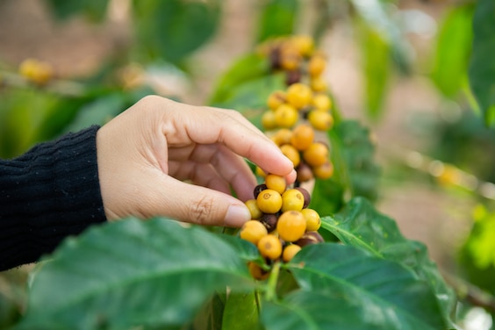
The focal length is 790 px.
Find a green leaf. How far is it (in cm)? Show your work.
Location: (132, 276)
Endpoints: (29, 296), (240, 257)
Size in the image = sqrt((240 - 29)^2 + (296 - 257)^2) = 215 px
Actual size: about 9.1 cm
Distance = focal length * actual size / size in the image = 790 * 9.1 / 215 = 33.4 cm
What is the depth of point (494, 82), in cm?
53.7
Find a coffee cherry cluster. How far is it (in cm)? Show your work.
Location: (299, 106)
Endpoints: (292, 38), (308, 180)
Size in the image = sqrt((308 - 292)^2 + (180 - 38)^2) = 143 px
Actual size: about 9.7 cm
Distance = focal length * actual size / size in the image = 790 * 9.7 / 143 = 53.6 cm
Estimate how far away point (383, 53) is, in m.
0.781
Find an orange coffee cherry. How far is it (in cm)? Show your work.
Location: (291, 225)
Endpoints: (283, 240), (299, 211)
Size in the image = sqrt((299 - 283)^2 + (240 - 211)^2) = 33 px
Actual size: about 1.7 cm
Distance = focal length * actual size / size in the image = 790 * 1.7 / 33 = 40.7 cm
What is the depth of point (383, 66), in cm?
79.2
